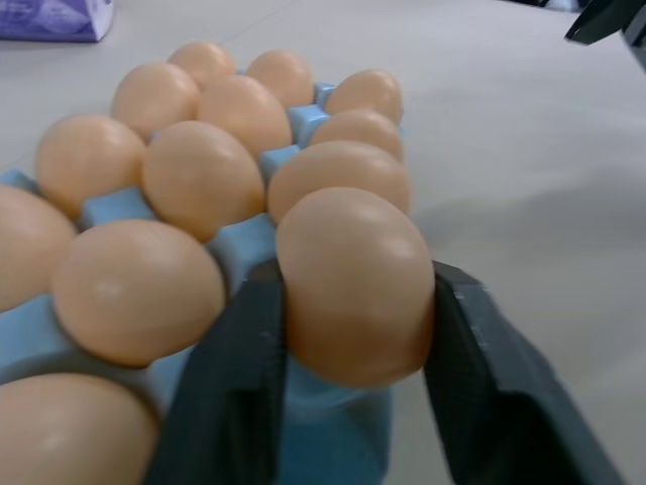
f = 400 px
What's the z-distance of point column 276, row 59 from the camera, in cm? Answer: Around 20.7 cm.
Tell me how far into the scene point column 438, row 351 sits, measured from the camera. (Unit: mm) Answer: Approximately 81 mm.
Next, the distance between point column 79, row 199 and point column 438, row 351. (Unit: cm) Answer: approx 13.6 cm
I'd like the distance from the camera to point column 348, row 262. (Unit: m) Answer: Approximately 0.079 m.
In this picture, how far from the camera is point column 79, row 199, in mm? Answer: That's 146 mm.
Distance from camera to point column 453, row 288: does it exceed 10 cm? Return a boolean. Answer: False
